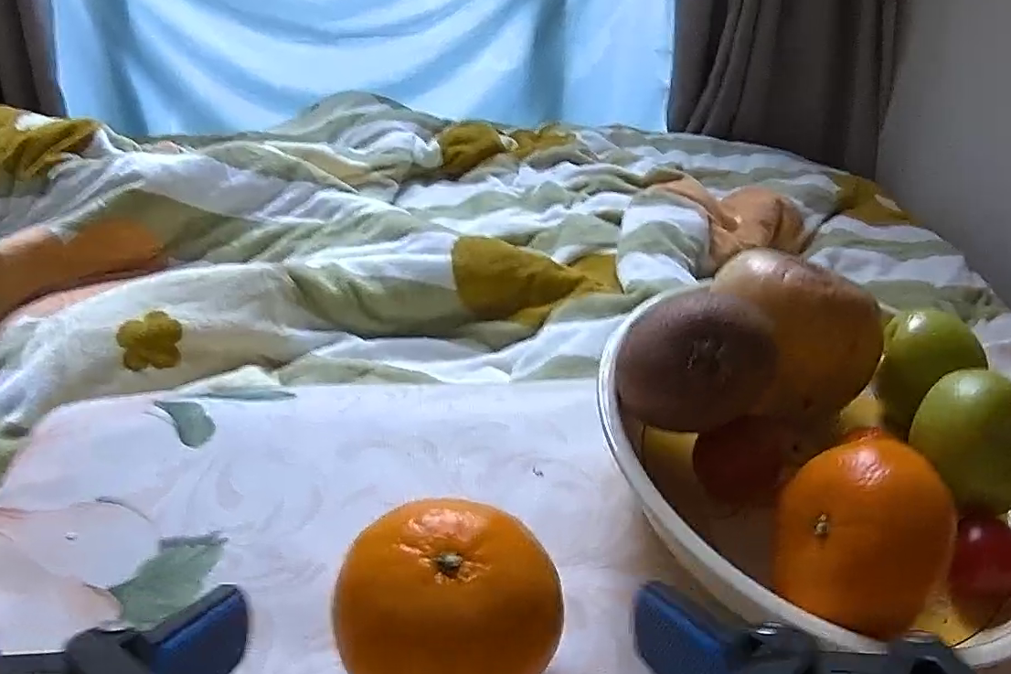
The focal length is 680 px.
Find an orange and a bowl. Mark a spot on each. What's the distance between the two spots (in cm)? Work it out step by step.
Orange: pixel (449, 598), depth ≈ 14.9 cm
Bowl: pixel (707, 552), depth ≈ 16.8 cm
Gap across the image ≈ 6.8 cm
Depth gap = 16.8 - 14.9 = 1.9 cm
Distance = √(gap across the image² + depth gap²) = √(6.8² + 1.9²) = 7.1 cm
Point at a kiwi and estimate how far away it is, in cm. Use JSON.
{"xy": [697, 363], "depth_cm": 18.6}
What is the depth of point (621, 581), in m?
0.203
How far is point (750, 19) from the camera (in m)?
1.032
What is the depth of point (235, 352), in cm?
60.4
